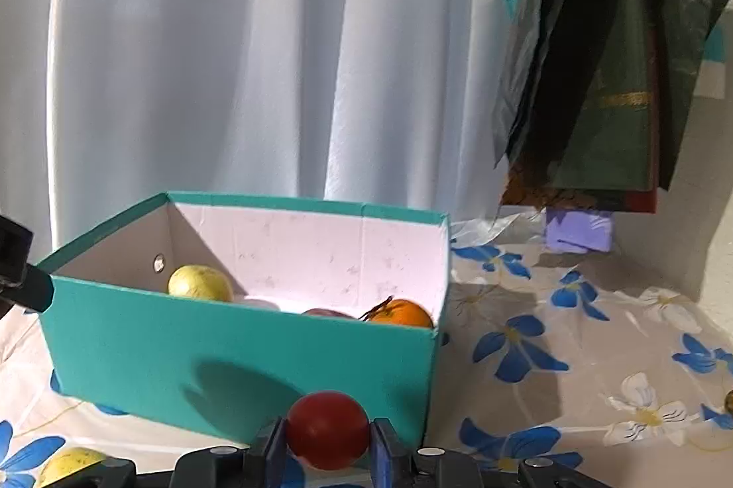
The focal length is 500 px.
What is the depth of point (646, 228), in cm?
56.4
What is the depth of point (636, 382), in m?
0.377
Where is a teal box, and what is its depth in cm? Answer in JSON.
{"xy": [220, 369], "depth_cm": 29.6}
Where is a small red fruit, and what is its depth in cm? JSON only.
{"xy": [327, 432], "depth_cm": 13.2}
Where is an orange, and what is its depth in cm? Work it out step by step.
Location: (401, 312)
Opposite edges: (371, 308), (429, 315)
Span in pixels = sqrt((429 - 371)^2 + (315 - 308)^2) = 58 px
Actual span ≈ 3.2 cm
Distance from the camera = focal length * actual span / span in pixels = 500 * 3.2 / 58 = 27.6 cm
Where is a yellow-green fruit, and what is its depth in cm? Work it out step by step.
Location: (198, 282)
Opposite edges: (170, 277), (229, 286)
Span in pixels = sqrt((229 - 170)^2 + (286 - 277)^2) = 60 px
Actual span ≈ 5.4 cm
Distance from the camera = focal length * actual span / span in pixels = 500 * 5.4 / 60 = 45.0 cm
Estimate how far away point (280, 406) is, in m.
0.299
